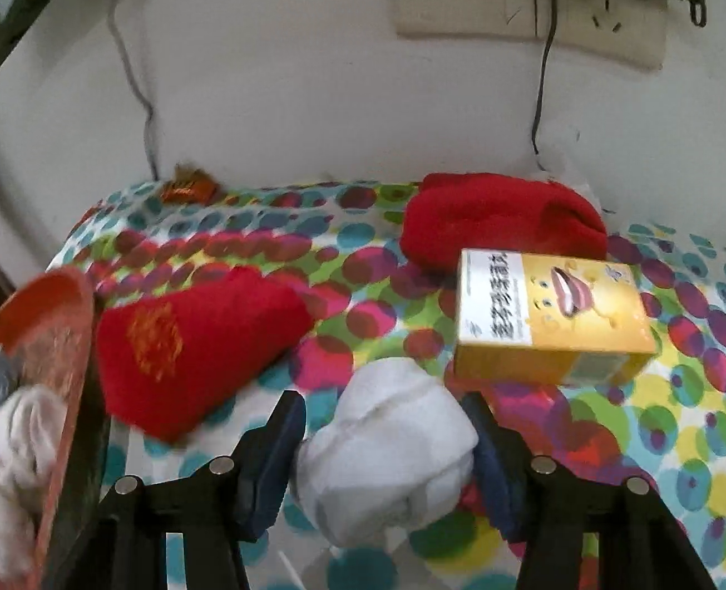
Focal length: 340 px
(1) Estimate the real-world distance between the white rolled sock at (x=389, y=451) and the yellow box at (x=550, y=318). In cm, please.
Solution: 8.0
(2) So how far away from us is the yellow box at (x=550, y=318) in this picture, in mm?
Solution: 114
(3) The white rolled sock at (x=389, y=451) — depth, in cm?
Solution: 7.8
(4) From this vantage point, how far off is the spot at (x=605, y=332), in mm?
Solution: 106
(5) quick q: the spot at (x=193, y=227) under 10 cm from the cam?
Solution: Nope
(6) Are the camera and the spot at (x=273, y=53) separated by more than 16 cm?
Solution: Yep
